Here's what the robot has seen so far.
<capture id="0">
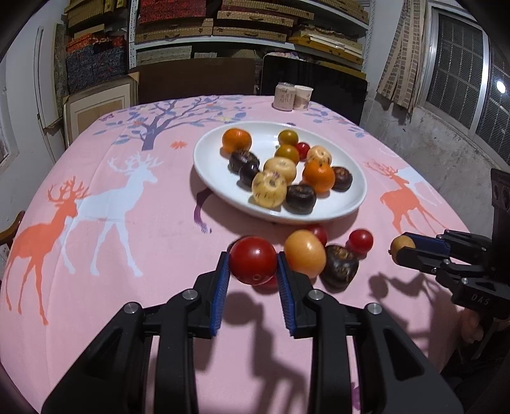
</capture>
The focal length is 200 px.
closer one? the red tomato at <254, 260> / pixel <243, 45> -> Should be the red tomato at <254, 260>.
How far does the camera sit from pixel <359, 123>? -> It's 160.5cm away.
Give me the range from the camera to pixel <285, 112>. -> The camera is 56.1cm from pixel <285, 112>.
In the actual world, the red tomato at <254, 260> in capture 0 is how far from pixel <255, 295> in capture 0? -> Estimated: 7.1cm.
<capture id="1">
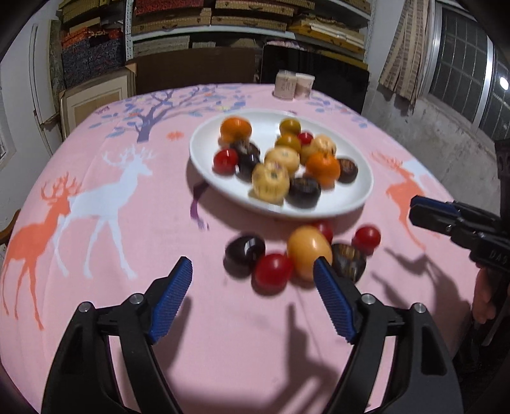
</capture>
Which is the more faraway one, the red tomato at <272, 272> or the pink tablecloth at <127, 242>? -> The pink tablecloth is further away.
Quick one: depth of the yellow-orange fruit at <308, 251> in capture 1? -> Maybe 14.5cm.
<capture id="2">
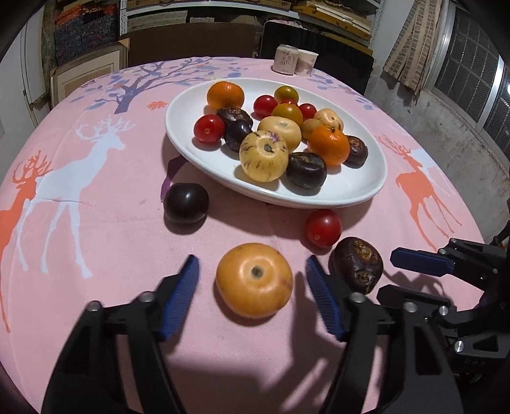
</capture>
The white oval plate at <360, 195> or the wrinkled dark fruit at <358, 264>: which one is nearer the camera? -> The wrinkled dark fruit is the nearer one.
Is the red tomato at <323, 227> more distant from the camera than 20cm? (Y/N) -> N.
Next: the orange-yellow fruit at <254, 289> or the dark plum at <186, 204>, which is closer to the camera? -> The orange-yellow fruit is closer to the camera.
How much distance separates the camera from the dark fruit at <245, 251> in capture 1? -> Its depth is about 15.1cm.
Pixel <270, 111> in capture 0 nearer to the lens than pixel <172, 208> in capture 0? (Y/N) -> N.
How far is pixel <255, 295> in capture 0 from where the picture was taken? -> Approximately 16.0cm.
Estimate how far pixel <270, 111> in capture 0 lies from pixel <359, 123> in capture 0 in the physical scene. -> My estimate is 156.6cm.
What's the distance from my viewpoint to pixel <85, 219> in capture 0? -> Around 18.4cm.
